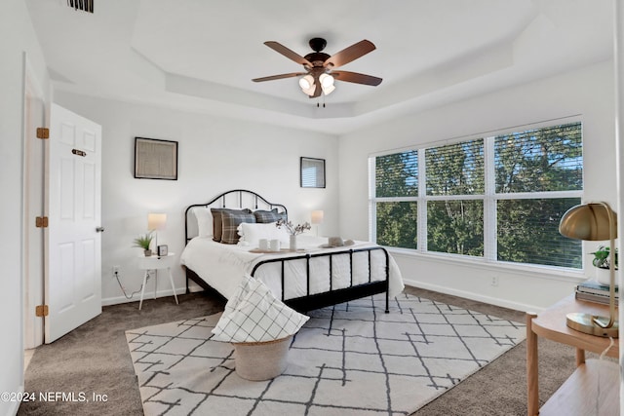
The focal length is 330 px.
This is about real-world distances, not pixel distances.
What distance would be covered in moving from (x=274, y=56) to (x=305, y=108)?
1506 millimetres

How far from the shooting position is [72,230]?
10.3 ft

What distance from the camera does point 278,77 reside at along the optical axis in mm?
3012

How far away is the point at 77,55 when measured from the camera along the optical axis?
2.90 m

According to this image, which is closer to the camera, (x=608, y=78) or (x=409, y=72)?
(x=608, y=78)

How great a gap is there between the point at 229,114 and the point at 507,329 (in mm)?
4165

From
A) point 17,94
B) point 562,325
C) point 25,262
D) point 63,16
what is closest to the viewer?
point 562,325

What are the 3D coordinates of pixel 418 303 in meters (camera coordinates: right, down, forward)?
(1.24, 1.11, 3.86)

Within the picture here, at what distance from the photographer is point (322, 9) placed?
2.60 meters

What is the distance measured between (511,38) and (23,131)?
12.8 ft

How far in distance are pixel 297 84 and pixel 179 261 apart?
9.08 feet

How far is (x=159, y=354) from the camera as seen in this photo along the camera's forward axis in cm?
256

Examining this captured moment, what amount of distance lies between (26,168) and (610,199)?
513cm

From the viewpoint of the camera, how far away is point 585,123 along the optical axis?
3158mm

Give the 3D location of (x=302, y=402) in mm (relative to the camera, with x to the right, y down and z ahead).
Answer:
(-54, 1128, 1918)

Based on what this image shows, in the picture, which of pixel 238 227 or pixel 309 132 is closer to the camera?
pixel 238 227

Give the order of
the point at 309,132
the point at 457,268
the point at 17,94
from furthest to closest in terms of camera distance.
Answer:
1. the point at 309,132
2. the point at 457,268
3. the point at 17,94

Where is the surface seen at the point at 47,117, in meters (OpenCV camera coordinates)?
(-2.29, -0.78, 2.86)

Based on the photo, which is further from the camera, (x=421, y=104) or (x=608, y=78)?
(x=421, y=104)

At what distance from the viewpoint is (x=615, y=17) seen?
579 millimetres

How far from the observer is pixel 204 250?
145 inches

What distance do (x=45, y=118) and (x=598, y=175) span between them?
16.4ft

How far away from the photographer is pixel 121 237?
4.01 meters
